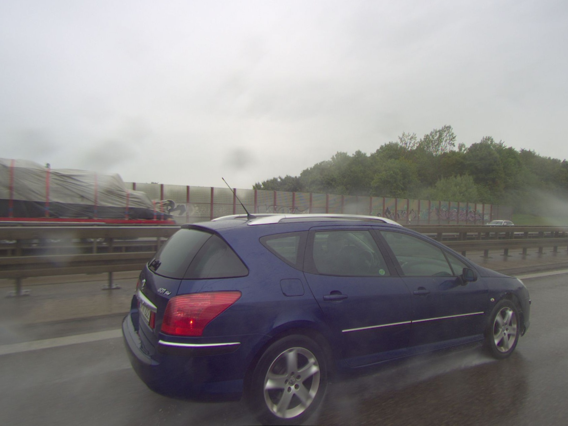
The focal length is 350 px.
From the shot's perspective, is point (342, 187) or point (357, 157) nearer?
point (342, 187)

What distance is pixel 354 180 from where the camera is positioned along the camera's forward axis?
63098mm

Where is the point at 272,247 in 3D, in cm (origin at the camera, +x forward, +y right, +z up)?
(254, -8, -25)

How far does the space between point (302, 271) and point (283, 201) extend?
29.9 m

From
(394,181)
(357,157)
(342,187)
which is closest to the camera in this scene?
(394,181)

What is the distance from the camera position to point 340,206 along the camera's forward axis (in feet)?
119

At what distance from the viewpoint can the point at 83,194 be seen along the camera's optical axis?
43.1ft

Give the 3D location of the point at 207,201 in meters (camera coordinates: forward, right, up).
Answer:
(28.93, -6.30, 0.92)

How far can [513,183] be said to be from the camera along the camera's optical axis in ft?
227

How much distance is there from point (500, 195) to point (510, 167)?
771cm

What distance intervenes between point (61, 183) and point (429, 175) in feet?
227

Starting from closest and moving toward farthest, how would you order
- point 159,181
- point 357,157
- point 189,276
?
point 189,276 → point 159,181 → point 357,157

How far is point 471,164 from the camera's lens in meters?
67.3

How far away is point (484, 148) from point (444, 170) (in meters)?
7.91

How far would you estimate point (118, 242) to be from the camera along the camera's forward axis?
205 centimetres

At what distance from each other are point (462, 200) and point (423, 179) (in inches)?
711

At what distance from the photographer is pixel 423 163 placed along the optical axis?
6770cm

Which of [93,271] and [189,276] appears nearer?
[189,276]

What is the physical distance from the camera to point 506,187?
6910cm

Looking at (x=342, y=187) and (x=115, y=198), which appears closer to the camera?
(x=115, y=198)

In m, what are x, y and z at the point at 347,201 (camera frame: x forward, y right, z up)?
(36.75, 6.70, 1.19)

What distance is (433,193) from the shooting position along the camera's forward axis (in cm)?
6013

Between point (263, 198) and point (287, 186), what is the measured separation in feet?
111
